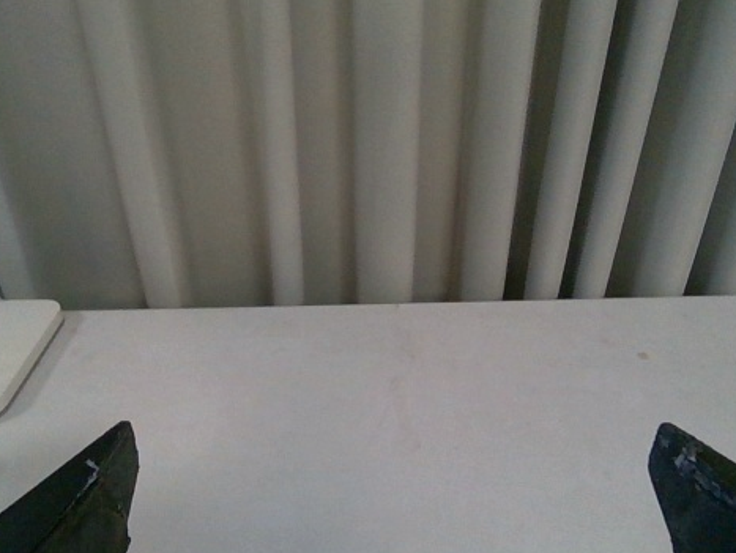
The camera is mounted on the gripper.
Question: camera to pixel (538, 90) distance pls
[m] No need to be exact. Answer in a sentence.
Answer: In camera coordinates, pixel (538, 90) has a depth of 0.58m.

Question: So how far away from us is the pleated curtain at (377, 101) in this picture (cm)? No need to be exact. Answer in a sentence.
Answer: The camera is separated from the pleated curtain at (377, 101) by 55cm.

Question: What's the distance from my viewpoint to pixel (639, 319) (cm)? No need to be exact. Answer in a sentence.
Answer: The estimated depth of pixel (639, 319) from the camera is 59cm.

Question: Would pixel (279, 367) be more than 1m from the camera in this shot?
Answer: No.

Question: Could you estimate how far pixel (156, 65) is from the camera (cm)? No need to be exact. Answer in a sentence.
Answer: From the viewpoint of this photo, pixel (156, 65) is 55cm away.

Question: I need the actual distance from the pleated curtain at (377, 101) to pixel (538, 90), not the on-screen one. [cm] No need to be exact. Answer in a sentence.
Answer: In the real scene, the pleated curtain at (377, 101) and pixel (538, 90) are separated by 15cm, point to point.

